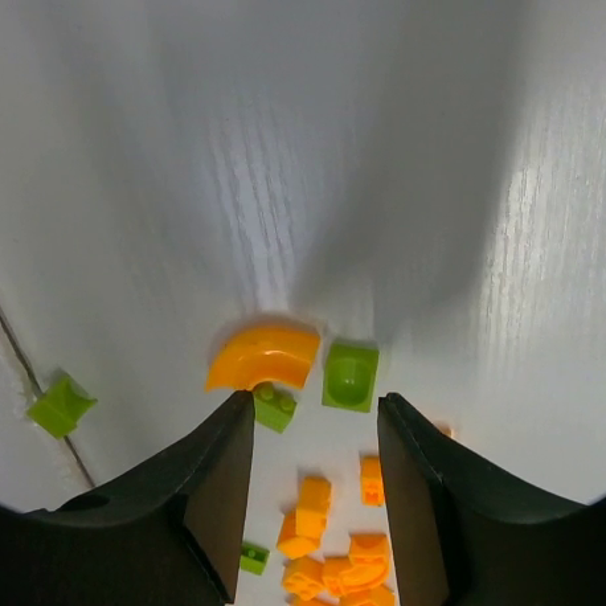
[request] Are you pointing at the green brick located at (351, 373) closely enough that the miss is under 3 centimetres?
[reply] Yes.
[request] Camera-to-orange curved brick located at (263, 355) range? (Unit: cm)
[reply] Seen from the camera, the orange curved brick located at (263, 355) lies at a depth of 16.8 centimetres.
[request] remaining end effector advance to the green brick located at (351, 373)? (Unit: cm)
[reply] Projected onto the approach axis, the distance from the fingertips to the green brick located at (351, 373) comes to 1.4 centimetres.
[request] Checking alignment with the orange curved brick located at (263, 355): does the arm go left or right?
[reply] Compared with the jaws, the orange curved brick located at (263, 355) is off to the left.
